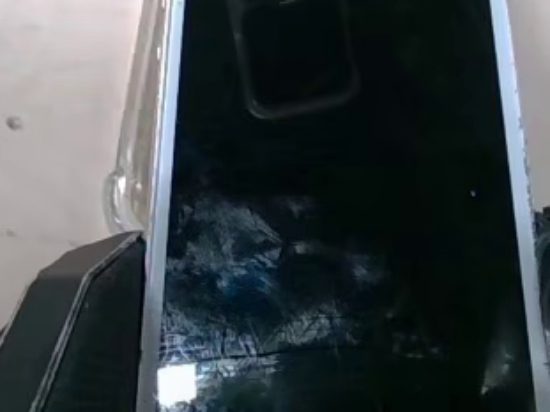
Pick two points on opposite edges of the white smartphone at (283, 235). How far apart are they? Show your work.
Real size ≈ 5.1 cm
Opposite edges: (145, 234), (531, 237)
Size in the image = √((531 − 145)² + (237 − 234)²) = 386 px
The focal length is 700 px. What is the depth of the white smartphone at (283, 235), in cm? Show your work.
Depth = focal length × real size ÷ size in the image = 700 × 5.1 ÷ 386 = 9.2 cm
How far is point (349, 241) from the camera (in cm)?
9.3
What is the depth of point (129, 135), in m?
0.12
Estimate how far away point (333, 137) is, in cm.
9.9
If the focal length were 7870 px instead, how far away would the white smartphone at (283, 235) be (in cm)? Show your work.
Depth = focal length × real size ÷ size in the image = 7870 × 5.1 ÷ 386 = 104.0 cm
